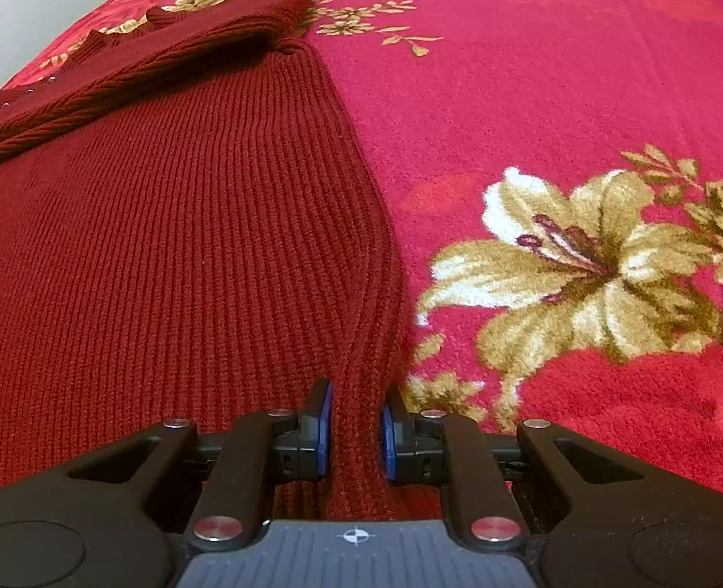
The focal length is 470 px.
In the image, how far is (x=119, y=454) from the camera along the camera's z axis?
7.5 cm

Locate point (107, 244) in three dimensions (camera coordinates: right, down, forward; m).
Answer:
(-0.129, -0.024, 0.214)

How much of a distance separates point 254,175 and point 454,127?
115 mm

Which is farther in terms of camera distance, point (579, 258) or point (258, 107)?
point (258, 107)

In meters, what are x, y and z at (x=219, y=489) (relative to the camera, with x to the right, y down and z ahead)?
(-0.022, 0.030, 0.067)

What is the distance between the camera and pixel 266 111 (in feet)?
0.914

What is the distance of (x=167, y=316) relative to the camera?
18.0 cm

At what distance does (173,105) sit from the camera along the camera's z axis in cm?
31.4

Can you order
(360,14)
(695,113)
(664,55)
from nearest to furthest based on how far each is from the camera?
1. (695,113)
2. (664,55)
3. (360,14)

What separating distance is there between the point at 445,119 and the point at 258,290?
157 millimetres

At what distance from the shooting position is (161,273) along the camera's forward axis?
0.639ft

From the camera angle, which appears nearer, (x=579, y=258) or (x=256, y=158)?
(x=579, y=258)

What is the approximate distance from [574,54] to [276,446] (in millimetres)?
341

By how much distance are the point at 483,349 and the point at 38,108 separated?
431 millimetres

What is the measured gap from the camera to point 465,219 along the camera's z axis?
0.212 m

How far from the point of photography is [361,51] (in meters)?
0.334

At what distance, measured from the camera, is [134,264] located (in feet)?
0.662

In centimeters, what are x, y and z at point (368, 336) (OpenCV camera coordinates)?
(0.2, 1.4, 15.1)

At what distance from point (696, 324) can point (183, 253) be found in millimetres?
225

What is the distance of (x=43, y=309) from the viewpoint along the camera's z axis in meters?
0.197

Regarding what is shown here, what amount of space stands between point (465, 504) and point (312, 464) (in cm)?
4.0

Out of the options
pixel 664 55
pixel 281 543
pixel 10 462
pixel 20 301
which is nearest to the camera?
pixel 281 543

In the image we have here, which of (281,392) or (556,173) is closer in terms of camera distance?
(281,392)
